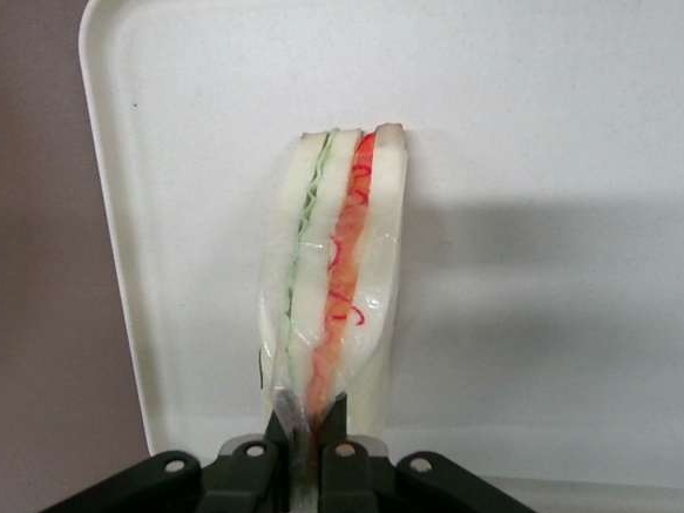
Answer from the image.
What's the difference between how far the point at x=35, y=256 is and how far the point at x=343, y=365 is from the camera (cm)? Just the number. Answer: 10.4
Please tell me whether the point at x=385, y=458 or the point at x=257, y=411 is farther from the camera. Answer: point at x=257, y=411
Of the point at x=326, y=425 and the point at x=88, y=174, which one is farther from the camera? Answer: point at x=88, y=174
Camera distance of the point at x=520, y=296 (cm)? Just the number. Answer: 21.3
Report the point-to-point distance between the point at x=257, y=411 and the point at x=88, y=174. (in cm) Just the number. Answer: 15.2
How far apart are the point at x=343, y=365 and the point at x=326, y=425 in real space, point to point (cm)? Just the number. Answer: 2.0
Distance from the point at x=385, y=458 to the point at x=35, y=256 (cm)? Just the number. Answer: 22.6
